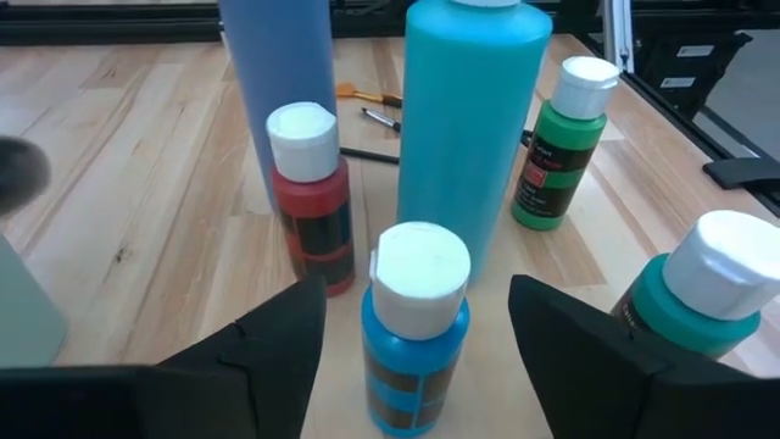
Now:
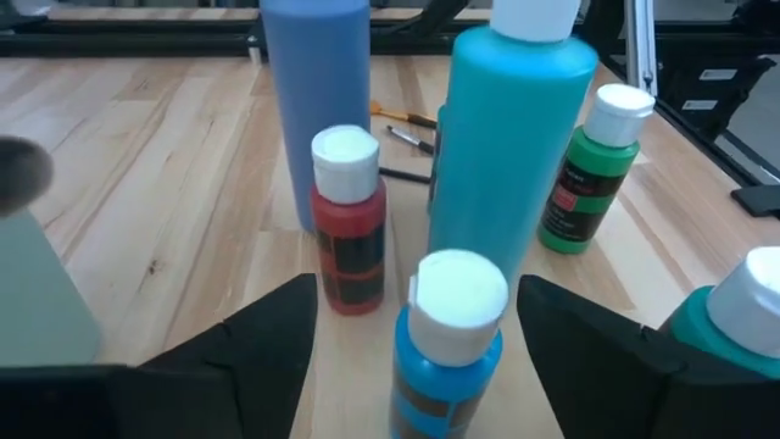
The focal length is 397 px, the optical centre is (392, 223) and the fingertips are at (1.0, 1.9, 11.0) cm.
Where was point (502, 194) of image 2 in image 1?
[463, 167]
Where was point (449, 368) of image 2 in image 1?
[415, 342]
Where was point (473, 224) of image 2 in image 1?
[440, 200]
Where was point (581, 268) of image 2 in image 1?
[554, 244]
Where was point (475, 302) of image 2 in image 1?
[436, 272]
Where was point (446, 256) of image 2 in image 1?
[407, 229]
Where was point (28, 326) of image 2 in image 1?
out of view
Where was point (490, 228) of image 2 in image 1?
[457, 204]
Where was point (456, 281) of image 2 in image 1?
[417, 252]
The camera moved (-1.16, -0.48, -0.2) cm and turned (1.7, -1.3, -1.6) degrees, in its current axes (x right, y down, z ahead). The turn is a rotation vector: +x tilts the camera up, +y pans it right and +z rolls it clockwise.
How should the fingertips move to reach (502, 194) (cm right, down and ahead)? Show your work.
Same point in image 1: (463, 167)
Lens distortion: small
Corrected for the turn = (463, 167) rotated by (-1.7, 1.3, 1.6) degrees = (473, 181)
Parallax in x = 473 - 502 = -29 px
Pixels from centre = 473 - 392 = 81 px
Depth = (focal length * move right - pixels from centre * move ahead) / parallax = (397 * (-1.16) - 81 * (-0.2)) / (-29) = (-460.52 - (-16.2)) / (-29) = -444.32 / (-29) = 15.3 cm
Right of the camera = (x - centre x) * depth / focal length = (502 - 392) * 15.3 / 397 = 4.2 cm
Down from the camera = (y - centre y) * depth / focal length = (194 - 223) * 15.3 / 397 = -1.1 cm
From the fingertips = (right, down, depth) - fingertips = (4.2, -1.1, 15.3) - (1.0, 1.9, 11.0) = (3.2, -3.0, 4.3) cm
Between the fingers? no
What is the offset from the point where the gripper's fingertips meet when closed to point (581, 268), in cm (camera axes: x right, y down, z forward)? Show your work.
Same point in image 1: (554, 244)
Lens distortion: small
Corrected for the turn = (554, 244) rotated by (-1.7, 1.3, 1.6) degrees = (564, 261)
Parallax in x = 564 - 581 = -17 px
Pixels from centre = 564 - 392 = 172 px
Depth = (focal length * move right - pixels from centre * move ahead) / parallax = (397 * (-1.16) - 172 * (-0.2)) / (-17) = (-460.52 - (-34.4)) / (-17) = -426.12 / (-17) = 25.1 cm
Right of the camera ~ 12.1 cm
Down from the camera ~ 2.9 cm
From the fingertips = (right, down, depth) - fingertips = (12.1, 2.9, 25.1) - (1.0, 1.9, 11.0) = (11.1, 1.0, 14.1) cm
Between the fingers? no
